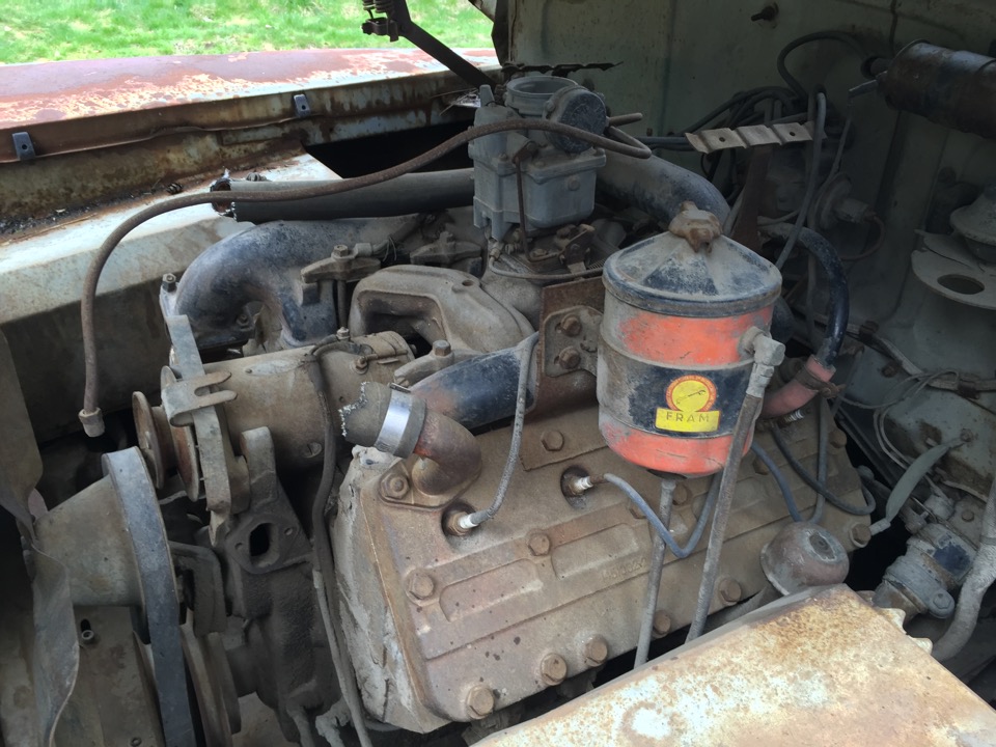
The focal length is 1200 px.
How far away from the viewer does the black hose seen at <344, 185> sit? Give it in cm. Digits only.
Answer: 118.5
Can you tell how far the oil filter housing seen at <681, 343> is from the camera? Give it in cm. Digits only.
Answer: 97.8
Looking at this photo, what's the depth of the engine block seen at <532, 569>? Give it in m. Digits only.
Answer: 1.107
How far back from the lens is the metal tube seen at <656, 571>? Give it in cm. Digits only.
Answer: 108.6
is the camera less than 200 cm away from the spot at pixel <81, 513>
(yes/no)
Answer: Yes.
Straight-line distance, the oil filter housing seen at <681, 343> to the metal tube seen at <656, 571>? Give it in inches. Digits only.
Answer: 9.0
